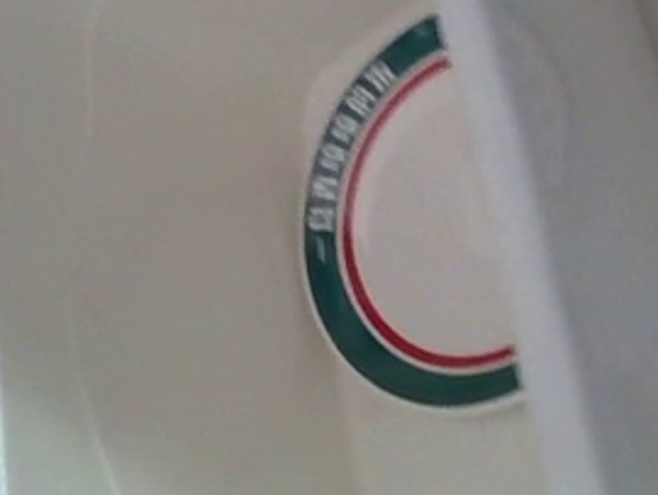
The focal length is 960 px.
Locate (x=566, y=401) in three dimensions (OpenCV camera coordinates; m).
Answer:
(0.047, 0.031, 0.190)

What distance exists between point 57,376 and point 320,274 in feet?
0.456

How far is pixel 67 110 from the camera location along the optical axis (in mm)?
423

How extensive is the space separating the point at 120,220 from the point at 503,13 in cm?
25.1

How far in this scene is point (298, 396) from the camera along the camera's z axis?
1.483ft

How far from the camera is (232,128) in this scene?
482 mm

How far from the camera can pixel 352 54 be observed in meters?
0.488

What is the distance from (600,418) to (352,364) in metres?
0.259

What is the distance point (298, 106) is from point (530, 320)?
0.330 m

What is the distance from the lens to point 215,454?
41.6cm

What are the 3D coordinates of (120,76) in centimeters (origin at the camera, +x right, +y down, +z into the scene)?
(-9.6, -7.8, 44.4)

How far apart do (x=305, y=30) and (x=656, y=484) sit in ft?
1.049

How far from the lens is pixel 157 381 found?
415mm

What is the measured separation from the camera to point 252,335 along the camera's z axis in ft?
1.491

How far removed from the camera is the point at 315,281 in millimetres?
467

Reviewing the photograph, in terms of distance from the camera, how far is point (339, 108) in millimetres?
476

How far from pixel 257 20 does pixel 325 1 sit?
0.113 ft

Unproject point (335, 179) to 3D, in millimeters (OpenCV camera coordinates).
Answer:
(3, -33, 467)
